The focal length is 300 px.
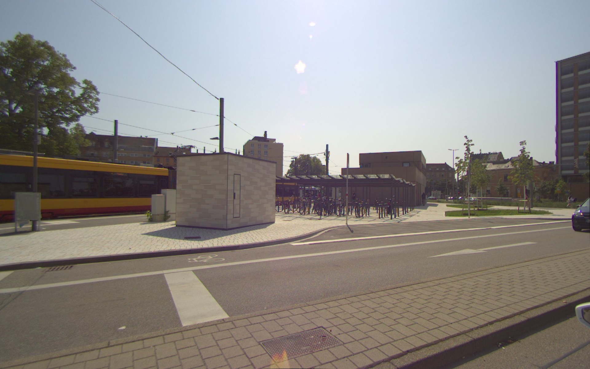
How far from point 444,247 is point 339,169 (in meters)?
31.7

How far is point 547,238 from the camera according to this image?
9.17 m

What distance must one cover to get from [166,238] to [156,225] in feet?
11.0

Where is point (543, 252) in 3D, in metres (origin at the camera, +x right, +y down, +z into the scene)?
(5.22, 1.35, 6.40)

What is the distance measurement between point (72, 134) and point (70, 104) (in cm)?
491

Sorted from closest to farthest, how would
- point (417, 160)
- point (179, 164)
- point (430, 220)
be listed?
point (179, 164) < point (430, 220) < point (417, 160)

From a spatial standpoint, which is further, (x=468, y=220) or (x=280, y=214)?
(x=280, y=214)

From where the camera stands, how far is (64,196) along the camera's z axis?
16773 millimetres

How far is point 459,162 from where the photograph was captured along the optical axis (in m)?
24.0

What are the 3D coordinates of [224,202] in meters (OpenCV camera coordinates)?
(-2.77, 0.58, 11.54)

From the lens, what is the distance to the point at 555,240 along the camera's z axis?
8925mm

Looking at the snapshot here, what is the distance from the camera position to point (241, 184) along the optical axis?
40.8 feet

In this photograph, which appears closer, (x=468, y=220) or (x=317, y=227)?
(x=317, y=227)

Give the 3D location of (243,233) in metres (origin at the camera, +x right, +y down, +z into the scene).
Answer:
(-1.75, 1.47, 9.89)

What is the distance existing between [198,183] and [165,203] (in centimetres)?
325

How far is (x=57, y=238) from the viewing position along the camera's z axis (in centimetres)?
857

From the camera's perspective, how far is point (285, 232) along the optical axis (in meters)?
9.94

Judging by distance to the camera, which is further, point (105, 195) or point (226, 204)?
point (105, 195)

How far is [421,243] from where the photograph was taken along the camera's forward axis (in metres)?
8.77

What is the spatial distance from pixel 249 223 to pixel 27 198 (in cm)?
764

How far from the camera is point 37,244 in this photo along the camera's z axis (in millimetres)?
7671

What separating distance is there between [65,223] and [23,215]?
1.57 meters

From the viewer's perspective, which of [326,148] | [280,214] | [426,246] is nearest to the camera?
[426,246]
